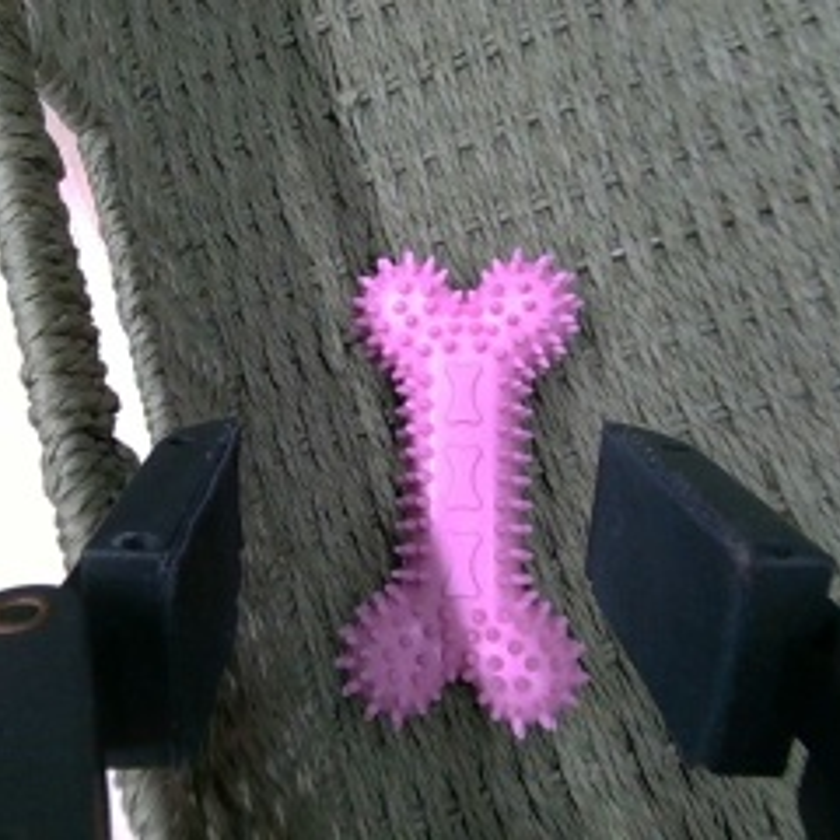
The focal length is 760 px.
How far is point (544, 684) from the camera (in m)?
0.175
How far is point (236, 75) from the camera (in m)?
0.242
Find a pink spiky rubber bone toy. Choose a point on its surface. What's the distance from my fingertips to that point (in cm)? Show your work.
Where the fingertips would meet: pixel (401, 463), depth: about 11.2 cm
Pink spiky rubber bone toy: pixel (460, 621), depth: about 18.0 cm
Forward = object depth - fingertip depth = 18.0 - 11.2 = 6.8 cm
Right of the fingertips: about 1.9 cm
Down from the fingertips: about 4.1 cm
Straight-line distance = sqrt(forward^2 + right^2 + down^2) = sqrt(6.8^2 + 1.9^2 + 4.1^2) = 8.2 cm
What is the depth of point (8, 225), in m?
0.111
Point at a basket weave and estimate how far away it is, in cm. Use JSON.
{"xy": [789, 166], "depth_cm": 21.4}
